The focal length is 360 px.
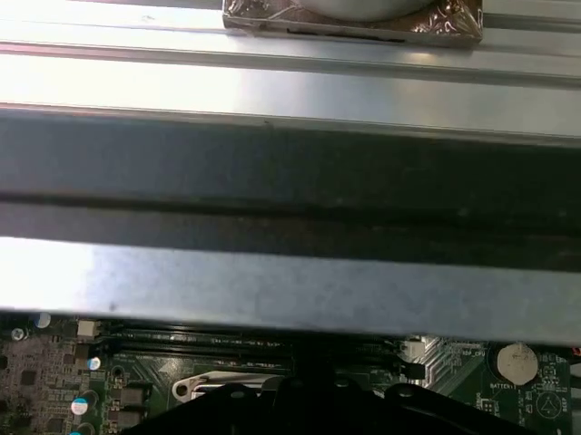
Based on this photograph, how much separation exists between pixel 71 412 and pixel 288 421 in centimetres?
11.5

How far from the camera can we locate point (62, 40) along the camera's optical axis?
22.1 centimetres

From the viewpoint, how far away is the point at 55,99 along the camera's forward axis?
0.215 meters

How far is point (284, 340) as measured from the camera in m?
0.176

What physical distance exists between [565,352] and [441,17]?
0.647 feet

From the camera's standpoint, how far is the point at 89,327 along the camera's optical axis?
159mm

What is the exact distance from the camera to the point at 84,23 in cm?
22.4

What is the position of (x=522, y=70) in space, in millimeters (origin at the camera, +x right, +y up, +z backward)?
(146, 94, -221)

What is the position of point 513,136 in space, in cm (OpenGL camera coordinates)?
(13.6, 5.1, -21.5)

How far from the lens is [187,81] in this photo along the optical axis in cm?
21.9

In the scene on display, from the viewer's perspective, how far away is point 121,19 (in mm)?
225

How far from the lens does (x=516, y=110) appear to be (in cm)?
21.7

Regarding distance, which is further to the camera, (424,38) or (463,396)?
(424,38)

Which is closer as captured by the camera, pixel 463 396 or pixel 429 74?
pixel 463 396

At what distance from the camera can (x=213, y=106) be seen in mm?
217

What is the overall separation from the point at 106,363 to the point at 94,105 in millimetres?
148

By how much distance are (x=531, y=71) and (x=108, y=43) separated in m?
0.264

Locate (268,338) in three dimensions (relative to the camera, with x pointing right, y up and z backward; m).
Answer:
(-0.010, -0.057, -0.176)

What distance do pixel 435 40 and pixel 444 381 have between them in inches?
7.66

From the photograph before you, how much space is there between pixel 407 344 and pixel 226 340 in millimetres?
85

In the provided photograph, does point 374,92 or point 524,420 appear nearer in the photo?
point 524,420
